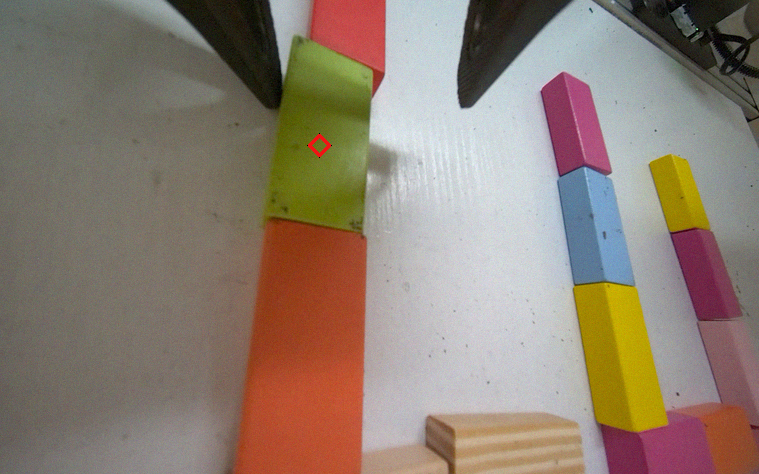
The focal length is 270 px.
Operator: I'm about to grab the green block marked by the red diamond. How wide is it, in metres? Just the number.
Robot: 0.029
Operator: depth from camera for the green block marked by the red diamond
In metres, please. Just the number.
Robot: 0.084
